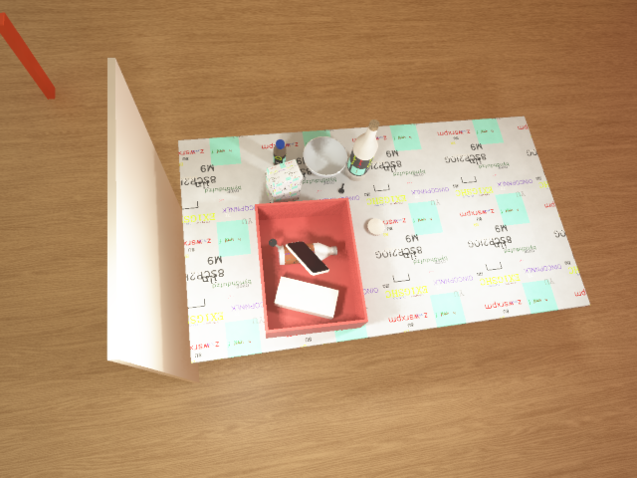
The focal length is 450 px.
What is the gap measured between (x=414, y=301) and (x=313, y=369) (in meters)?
0.911

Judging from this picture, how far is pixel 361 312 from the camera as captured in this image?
136.0 cm

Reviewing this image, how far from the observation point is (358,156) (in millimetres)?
1460

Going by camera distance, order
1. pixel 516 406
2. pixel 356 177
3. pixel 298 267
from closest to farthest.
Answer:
pixel 298 267, pixel 356 177, pixel 516 406

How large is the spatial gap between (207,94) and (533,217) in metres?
1.940

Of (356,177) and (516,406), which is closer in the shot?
(356,177)

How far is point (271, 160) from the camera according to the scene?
1600mm

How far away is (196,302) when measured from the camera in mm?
1403

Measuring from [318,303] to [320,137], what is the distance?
591 mm

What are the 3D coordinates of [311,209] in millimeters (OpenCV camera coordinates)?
(-25, -97, 1484)

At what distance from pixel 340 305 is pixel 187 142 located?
780mm

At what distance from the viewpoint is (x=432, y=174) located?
165.4cm

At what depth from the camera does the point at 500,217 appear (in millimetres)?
1624

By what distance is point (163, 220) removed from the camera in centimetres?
165.5

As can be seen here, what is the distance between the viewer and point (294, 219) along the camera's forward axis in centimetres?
153.0

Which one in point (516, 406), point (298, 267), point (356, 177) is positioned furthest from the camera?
point (516, 406)

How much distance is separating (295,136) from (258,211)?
364mm

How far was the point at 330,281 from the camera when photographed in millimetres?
1471

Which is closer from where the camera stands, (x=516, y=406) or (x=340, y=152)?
(x=340, y=152)

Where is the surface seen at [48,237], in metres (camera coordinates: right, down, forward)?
(-1.369, -0.008, 2.281)

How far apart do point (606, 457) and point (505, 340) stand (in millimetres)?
716

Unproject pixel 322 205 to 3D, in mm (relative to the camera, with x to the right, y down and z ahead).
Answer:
(15, -108, 1465)
